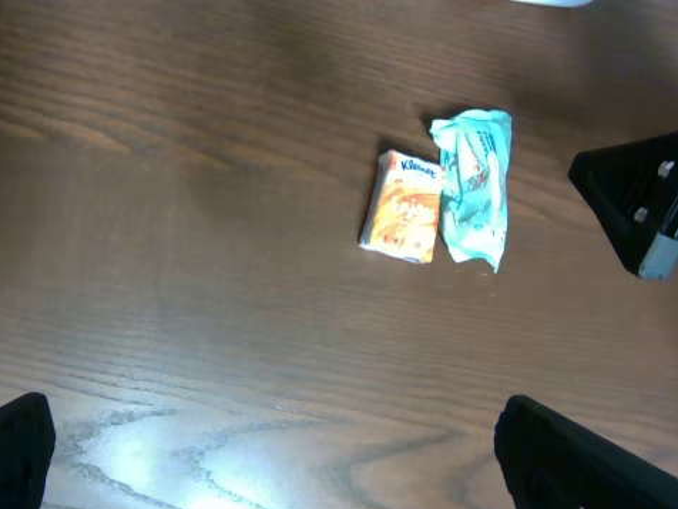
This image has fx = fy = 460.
**Question:** What's the end-to-end length of the orange packet near column 402, row 220, in inches?
**Answer:** 3

**Question:** Let's figure out how wide the orange packet near column 402, row 220 is. Use inches.
**Answer:** 2

**Question:** Give me the range from the camera to the teal packet near column 472, row 136. Use inches.
**Answer:** 13

**Question:** The orange packet near column 402, row 220 from the teal packet near column 472, row 136, distance, in inches?
**Answer:** 3

